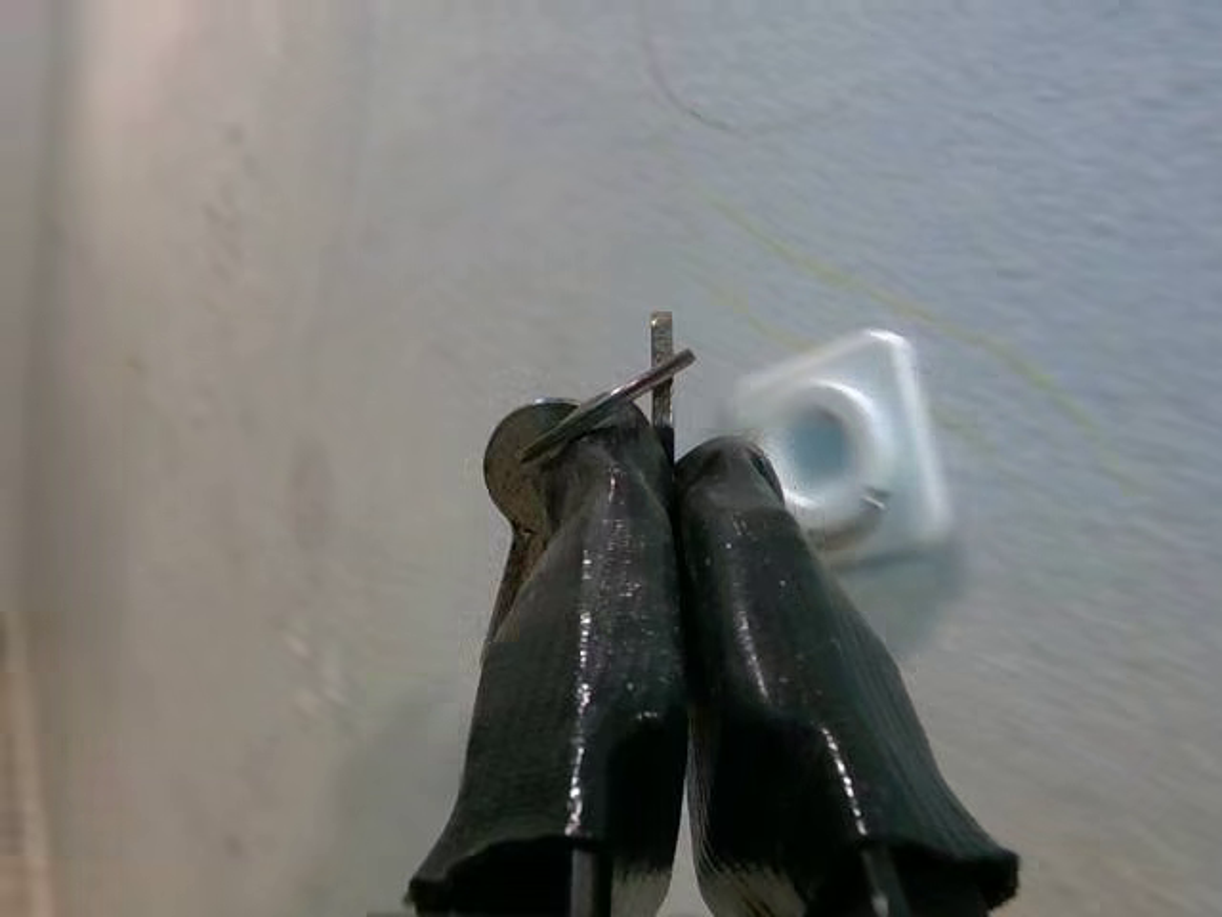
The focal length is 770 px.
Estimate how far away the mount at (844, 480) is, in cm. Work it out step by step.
Real span ≈ 4.2 cm
Edges: (811, 350), (865, 561)
Span in the image = sqrt((865 - 811)^2 + (561 - 350)^2) = 218 px
Depth = focal length * real span / span in the image = 770 * 4.2 / 218 = 14.8 cm
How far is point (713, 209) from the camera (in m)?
0.179
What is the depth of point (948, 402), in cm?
13.3
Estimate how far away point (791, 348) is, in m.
0.158
